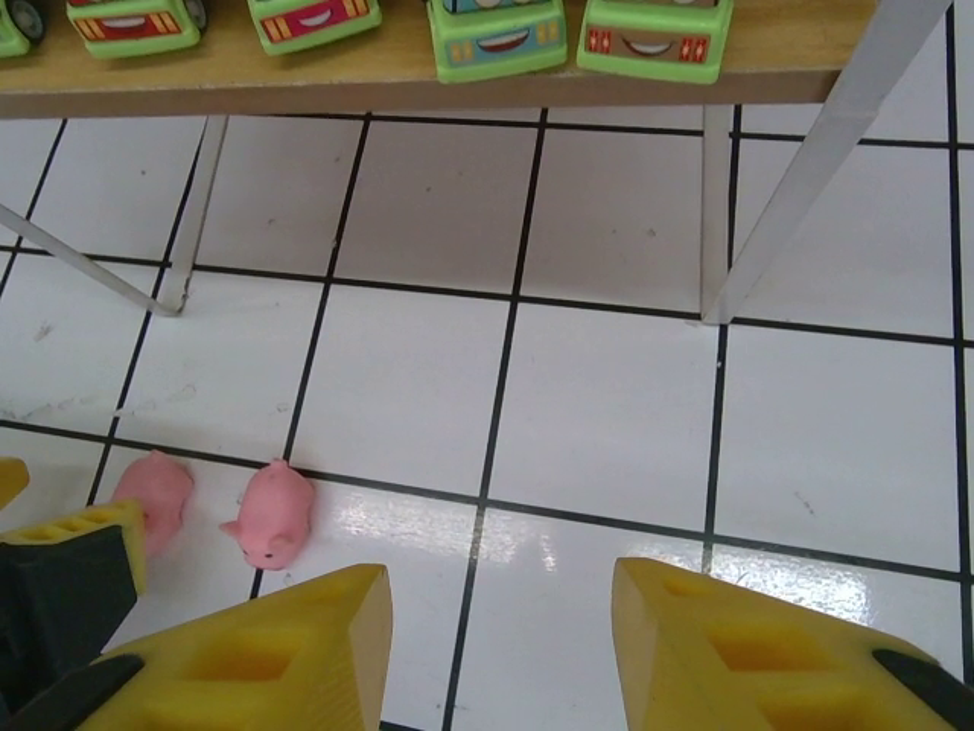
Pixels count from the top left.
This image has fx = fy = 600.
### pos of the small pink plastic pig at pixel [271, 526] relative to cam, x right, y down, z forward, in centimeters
-9.4, 6.7, 26.2

